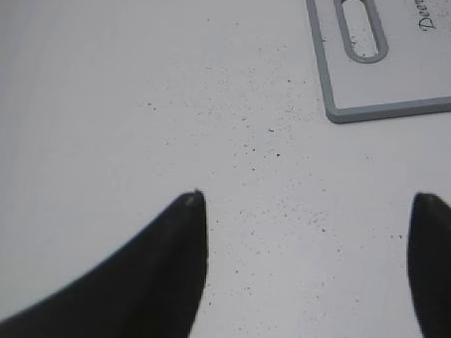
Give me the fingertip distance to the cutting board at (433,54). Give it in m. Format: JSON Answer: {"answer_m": 0.358}
